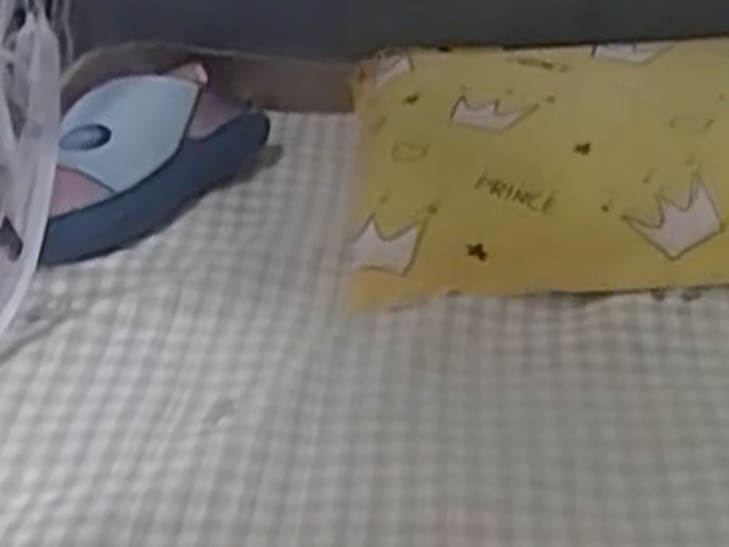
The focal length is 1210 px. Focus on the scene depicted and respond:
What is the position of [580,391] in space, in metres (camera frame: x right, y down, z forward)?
(0.182, 0.099, 1.015)

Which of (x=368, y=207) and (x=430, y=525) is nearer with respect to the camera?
(x=430, y=525)

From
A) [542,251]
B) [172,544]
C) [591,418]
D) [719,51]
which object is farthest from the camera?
[719,51]

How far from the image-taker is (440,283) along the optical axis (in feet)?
3.73

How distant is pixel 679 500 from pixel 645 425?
0.08 m

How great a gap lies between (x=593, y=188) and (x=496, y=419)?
0.831 ft

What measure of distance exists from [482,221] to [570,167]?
0.327 ft

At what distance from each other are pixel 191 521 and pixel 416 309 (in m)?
0.30

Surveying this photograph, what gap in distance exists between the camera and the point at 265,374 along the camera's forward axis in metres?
1.04

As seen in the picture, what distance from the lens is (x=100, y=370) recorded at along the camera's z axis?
105.0 centimetres

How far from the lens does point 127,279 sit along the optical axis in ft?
3.78

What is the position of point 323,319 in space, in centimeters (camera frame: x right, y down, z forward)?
(-3.7, 4.2, 111.1)

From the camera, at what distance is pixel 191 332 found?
1089 millimetres

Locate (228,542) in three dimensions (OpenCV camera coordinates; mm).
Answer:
(-97, 193, 886)

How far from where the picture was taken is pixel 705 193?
1.10m

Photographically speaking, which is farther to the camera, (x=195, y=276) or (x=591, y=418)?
(x=195, y=276)

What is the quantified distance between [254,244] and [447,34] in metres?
0.31

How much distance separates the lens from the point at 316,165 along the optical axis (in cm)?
131.9

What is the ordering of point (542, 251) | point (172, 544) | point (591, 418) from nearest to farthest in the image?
point (172, 544), point (591, 418), point (542, 251)

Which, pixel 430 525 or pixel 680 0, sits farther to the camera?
pixel 680 0

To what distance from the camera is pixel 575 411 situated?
0.99 m

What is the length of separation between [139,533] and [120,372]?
199 millimetres

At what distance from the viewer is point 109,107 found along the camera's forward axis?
1196 mm
